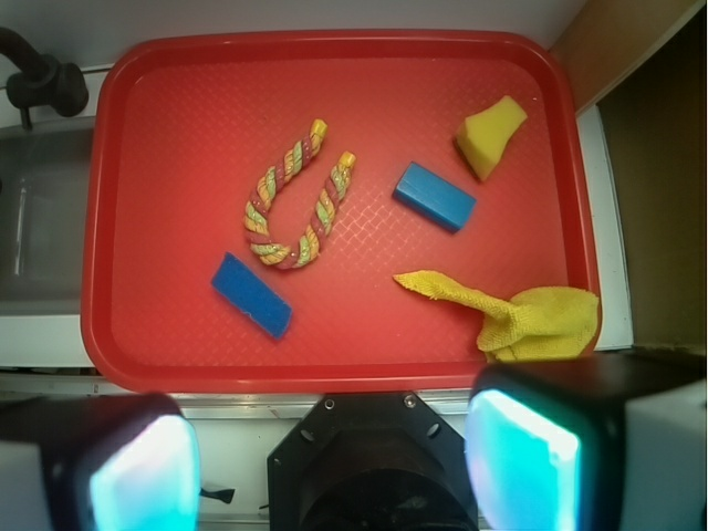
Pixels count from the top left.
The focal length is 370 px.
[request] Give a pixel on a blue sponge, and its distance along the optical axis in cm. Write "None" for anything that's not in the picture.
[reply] (251, 294), 26.4cm
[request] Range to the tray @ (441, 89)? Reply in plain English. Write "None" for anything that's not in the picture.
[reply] Estimated at 30.1cm.
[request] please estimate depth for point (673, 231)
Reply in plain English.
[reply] Point (673, 231) sits about 24.8cm away.
